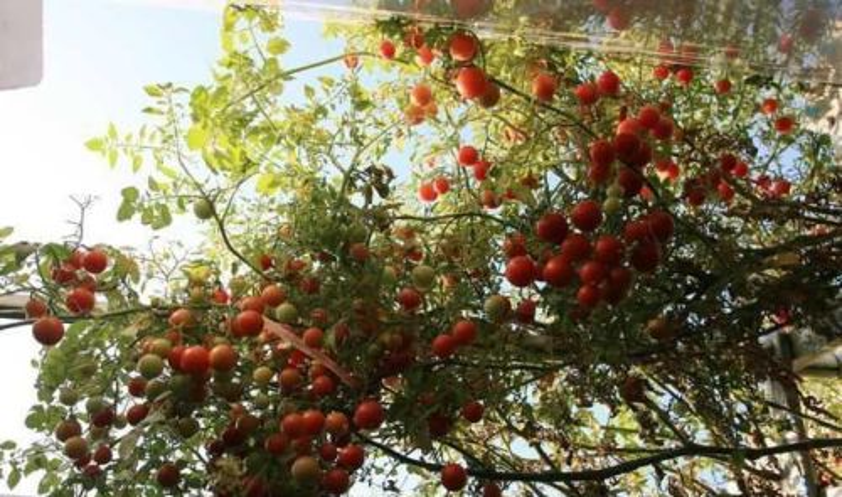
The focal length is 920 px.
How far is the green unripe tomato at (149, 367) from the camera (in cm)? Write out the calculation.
Opposite edges: (137, 365), (164, 365)
True span ≈ 3.7 cm
Span in pixels = 164 - 137 = 27 px
Depth = focal length * true span / span in pixels = 920 * 3.7 / 27 = 126.1 cm
